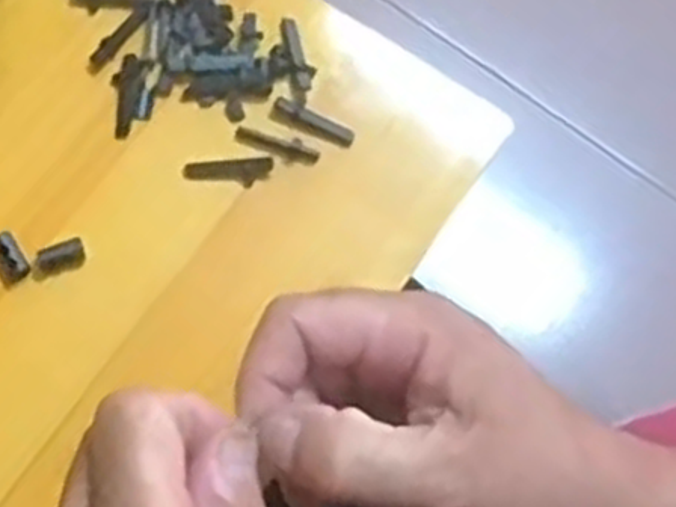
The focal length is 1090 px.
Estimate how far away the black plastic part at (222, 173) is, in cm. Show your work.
Opposite edges: (182, 176), (275, 166)
Physical size ≈ 3.8 cm
Size in pixels = √((275 − 182)² + (176 − 166)²) = 94 px
Distance from the camera = focal length × physical size ÷ size in pixels = 1090 × 3.8 ÷ 94 = 44.1 cm
